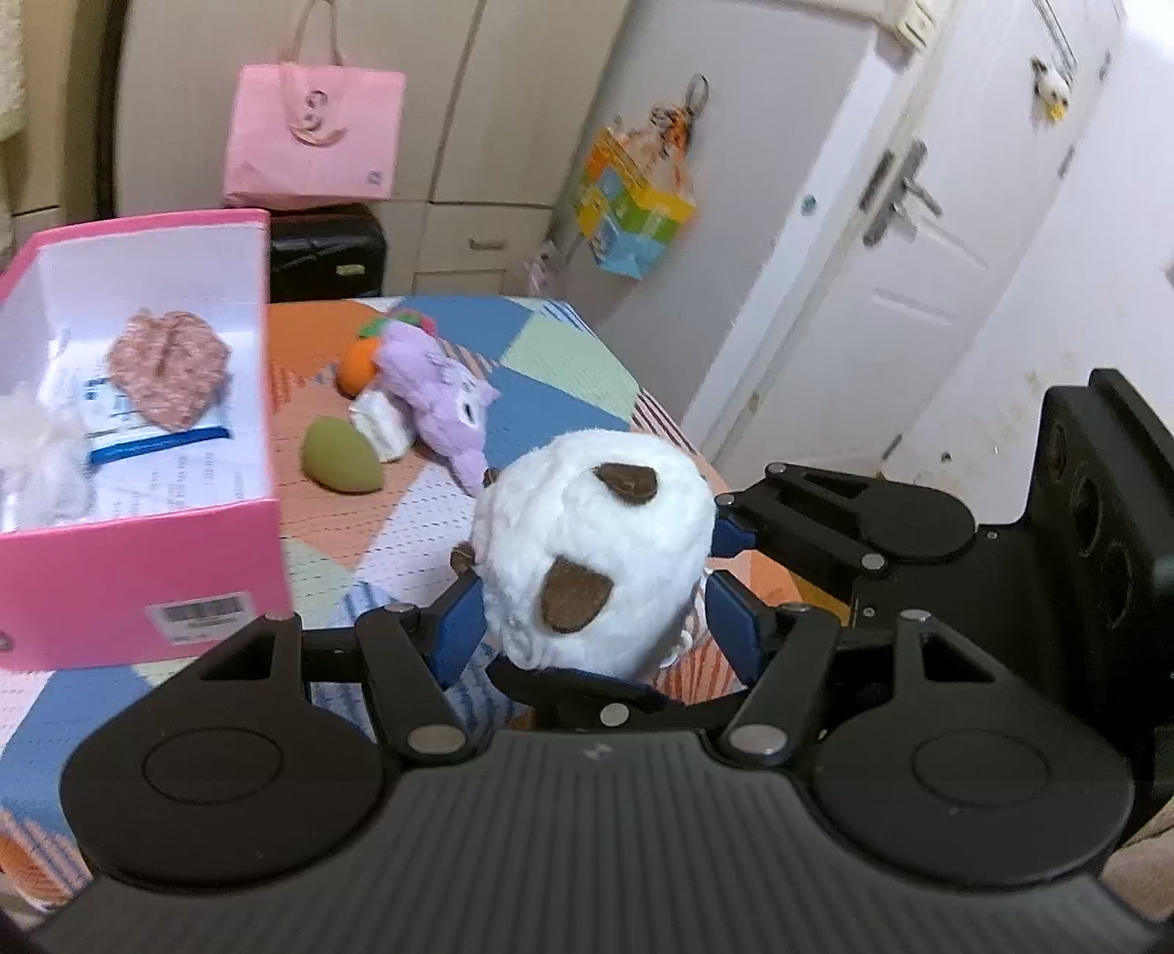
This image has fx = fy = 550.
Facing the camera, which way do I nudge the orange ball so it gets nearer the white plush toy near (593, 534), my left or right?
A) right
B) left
B) left
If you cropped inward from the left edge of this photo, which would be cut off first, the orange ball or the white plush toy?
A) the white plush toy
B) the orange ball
B) the orange ball
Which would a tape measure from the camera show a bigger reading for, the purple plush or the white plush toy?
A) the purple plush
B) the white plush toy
A) the purple plush
